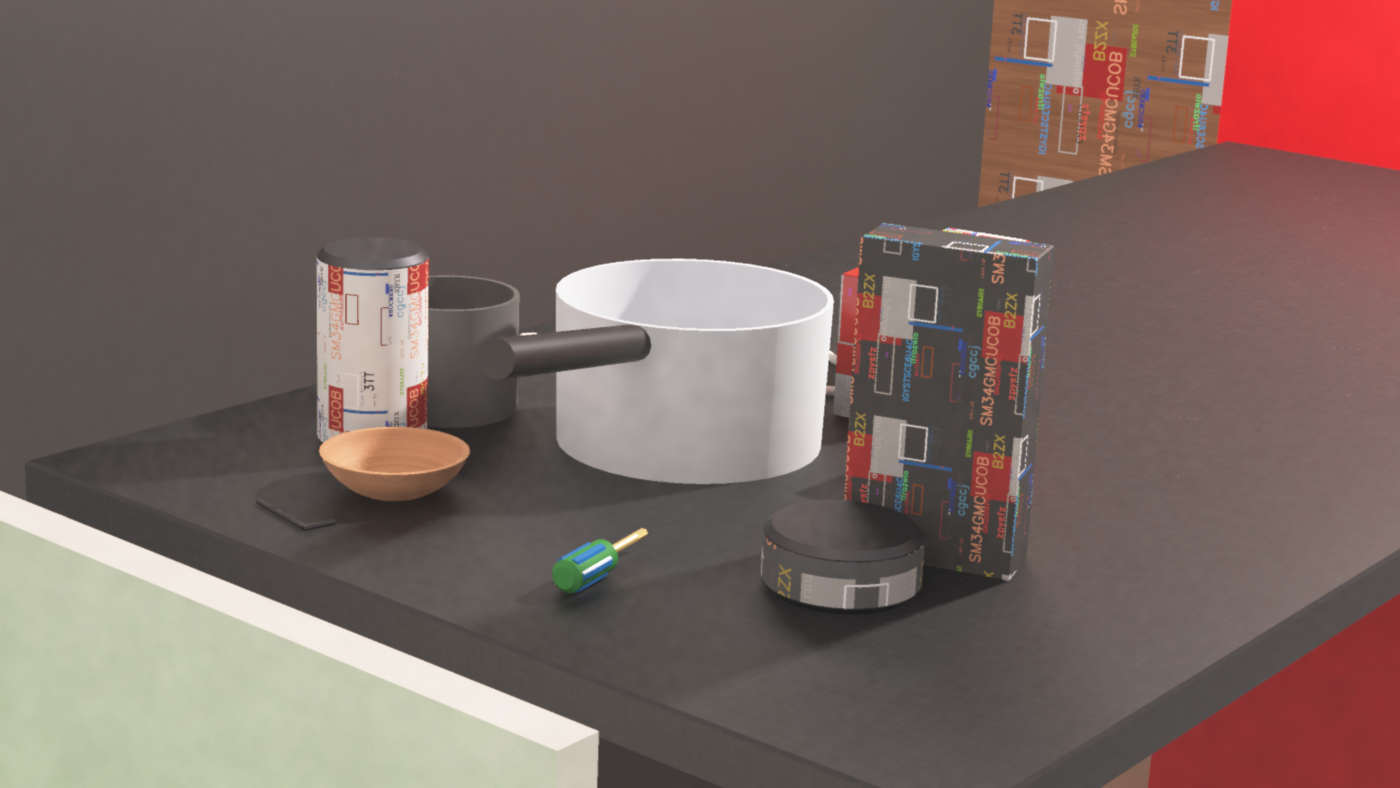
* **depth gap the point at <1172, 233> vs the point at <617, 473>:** 2 ft
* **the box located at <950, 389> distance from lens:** 4 ft
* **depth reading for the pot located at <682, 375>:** 5 ft
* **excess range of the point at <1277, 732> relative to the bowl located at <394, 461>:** 4 ft
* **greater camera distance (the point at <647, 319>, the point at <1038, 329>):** The point at <647, 319>
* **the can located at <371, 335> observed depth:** 5 ft
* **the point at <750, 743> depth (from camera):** 4 ft
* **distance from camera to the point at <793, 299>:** 5 ft
